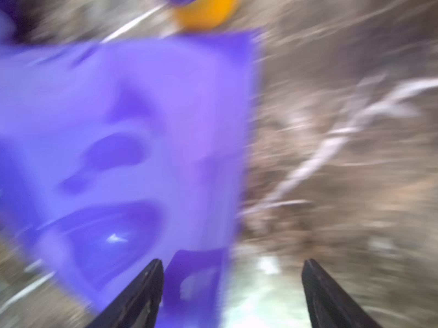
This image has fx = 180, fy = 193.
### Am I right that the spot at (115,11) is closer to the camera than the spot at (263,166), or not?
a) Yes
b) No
b

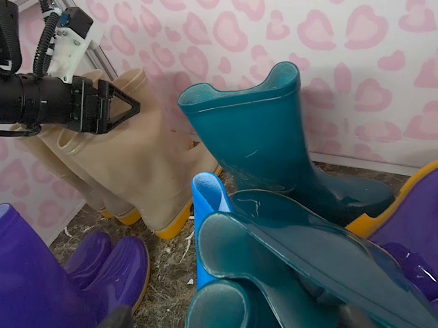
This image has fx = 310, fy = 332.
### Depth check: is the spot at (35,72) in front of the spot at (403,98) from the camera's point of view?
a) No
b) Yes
b

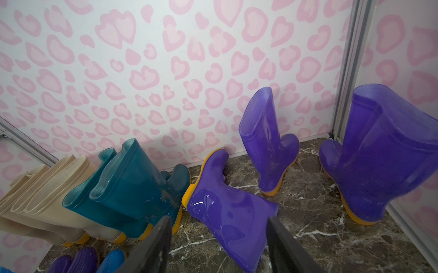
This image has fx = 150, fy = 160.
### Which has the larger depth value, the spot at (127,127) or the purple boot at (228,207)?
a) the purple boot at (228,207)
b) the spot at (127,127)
b

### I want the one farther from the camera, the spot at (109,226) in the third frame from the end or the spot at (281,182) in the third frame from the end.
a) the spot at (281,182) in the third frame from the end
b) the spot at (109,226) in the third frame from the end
b

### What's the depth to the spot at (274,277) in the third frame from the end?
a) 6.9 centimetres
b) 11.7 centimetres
b

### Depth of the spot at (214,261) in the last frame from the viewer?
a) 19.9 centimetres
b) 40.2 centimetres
b

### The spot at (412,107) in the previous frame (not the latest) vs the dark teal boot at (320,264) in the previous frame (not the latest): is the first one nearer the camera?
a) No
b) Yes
a

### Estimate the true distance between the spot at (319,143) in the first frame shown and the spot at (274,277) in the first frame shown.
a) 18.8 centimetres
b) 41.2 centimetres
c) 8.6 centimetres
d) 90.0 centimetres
c

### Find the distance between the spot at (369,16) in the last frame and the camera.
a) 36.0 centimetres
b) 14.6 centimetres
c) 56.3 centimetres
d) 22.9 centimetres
a

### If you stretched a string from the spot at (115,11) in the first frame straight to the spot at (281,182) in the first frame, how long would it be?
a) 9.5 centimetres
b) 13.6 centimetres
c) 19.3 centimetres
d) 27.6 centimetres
c

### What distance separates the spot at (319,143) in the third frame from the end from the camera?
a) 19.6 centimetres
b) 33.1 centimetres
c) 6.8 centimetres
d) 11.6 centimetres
d

